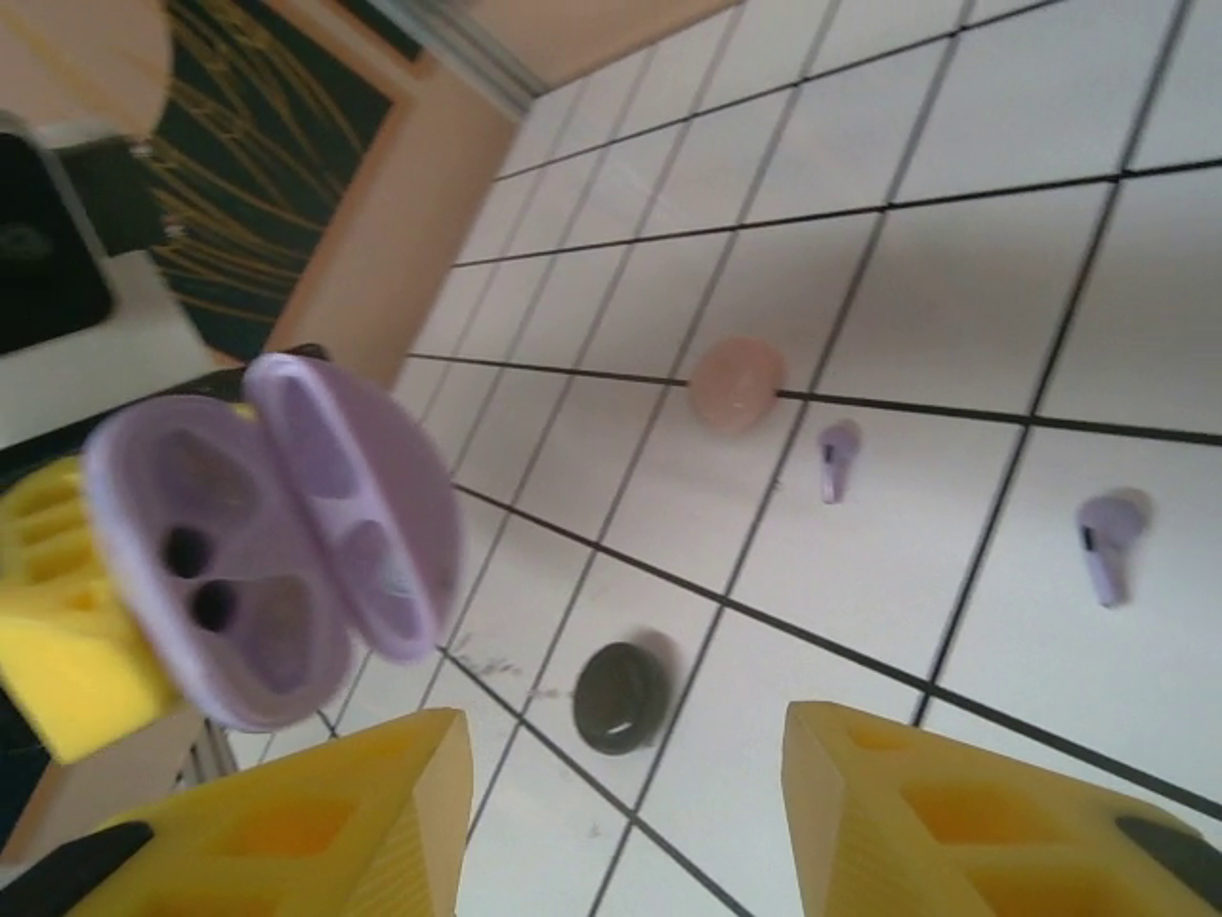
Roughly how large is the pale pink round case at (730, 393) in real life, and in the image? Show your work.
True size ~ 4.9 cm
Edges: (712, 431), (758, 339)
Apparent size = sqrt((758 - 712)**2 + (431 - 339)**2) = 103 px
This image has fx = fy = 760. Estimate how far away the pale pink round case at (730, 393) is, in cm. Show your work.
Distance from the camera = focal length * true size / apparent size = 760 * 4.9 / 103 = 36.2 cm
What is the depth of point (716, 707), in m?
0.312
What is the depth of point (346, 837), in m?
0.062
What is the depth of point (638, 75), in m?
0.621
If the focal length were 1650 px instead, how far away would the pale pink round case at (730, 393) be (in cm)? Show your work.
Distance from the camera = focal length * true size / apparent size = 1650 * 4.9 / 103 = 78.5 cm
